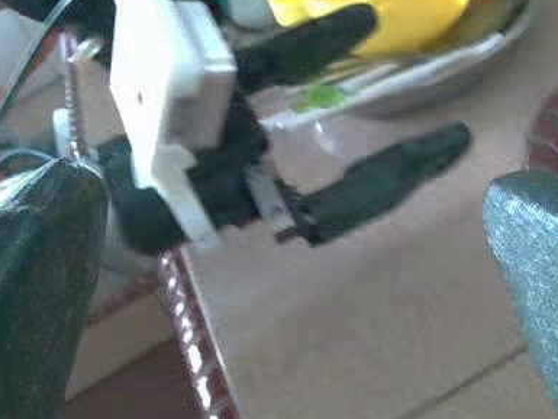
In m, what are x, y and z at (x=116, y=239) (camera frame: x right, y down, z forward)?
(-0.064, 0.012, 0.227)

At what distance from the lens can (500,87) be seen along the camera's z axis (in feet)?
1.03

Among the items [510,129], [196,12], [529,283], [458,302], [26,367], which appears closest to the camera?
[26,367]

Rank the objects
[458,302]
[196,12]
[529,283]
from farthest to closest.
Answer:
[458,302] → [196,12] → [529,283]

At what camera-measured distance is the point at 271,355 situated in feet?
0.82

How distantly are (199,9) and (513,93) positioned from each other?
0.620ft

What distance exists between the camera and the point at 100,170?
0.23 m

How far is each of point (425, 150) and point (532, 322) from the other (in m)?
0.15

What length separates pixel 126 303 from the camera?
49.0 centimetres

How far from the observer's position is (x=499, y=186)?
0.10 m

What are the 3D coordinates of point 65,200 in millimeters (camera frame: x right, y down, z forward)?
(-31, -1, 82)

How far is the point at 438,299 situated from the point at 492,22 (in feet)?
0.61

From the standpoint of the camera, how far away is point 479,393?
20.7 cm

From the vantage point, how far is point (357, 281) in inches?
10.18

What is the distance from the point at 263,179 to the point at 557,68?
0.19 m

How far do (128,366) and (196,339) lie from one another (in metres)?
0.28

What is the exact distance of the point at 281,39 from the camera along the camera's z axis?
10.00 inches

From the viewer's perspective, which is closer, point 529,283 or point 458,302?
point 529,283

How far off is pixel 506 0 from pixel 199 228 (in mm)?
242

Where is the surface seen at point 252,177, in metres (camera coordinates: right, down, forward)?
(-0.010, -0.012, 0.221)

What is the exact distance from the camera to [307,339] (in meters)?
0.25

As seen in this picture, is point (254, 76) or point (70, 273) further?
point (254, 76)

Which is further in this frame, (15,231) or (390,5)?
(390,5)
